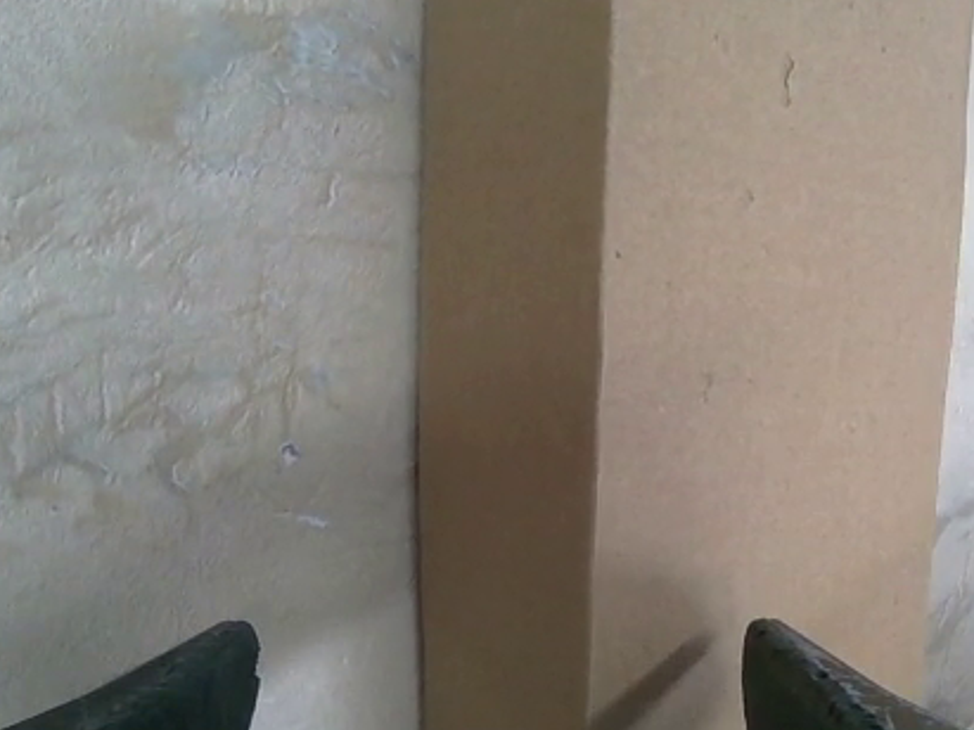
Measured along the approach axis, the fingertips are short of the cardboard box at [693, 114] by six centimetres.
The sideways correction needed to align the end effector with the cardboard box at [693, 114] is three centimetres right.
